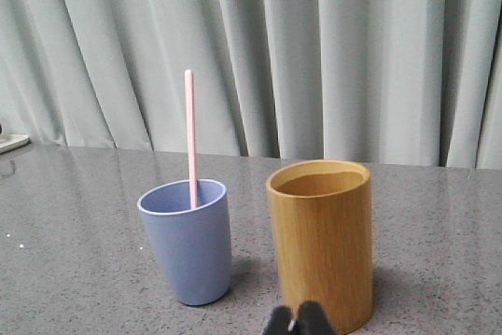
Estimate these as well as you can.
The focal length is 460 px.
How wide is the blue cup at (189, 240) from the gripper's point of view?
Around 6.9 centimeters.
